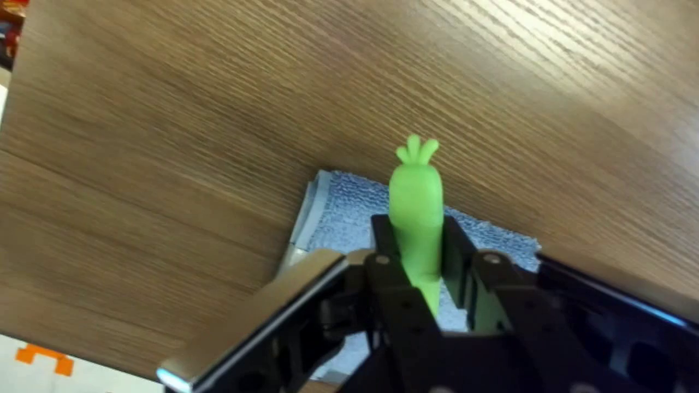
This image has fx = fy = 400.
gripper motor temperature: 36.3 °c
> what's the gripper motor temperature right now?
36.3 °c
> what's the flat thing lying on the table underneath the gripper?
a grey-blue cloth
> Say the depth of the point at (416, 197).
~15.7 cm
> How far is pixel (49, 117) from me, looking through this camera?
~22.8 cm
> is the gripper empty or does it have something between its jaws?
it has a bright green item between its jaws.
> Is pixel (502, 189) in front of pixel (413, 225), as seen from the camera?
no
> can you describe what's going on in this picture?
a dark gripper is reaching down over a brown wood-grain table, with a bright green carrot-shaped item between its jaws. a grey-blue cloth lies on the table below it. there's a bit of a white surface with an orange mark at the bottom left, and something red at the top left corner.
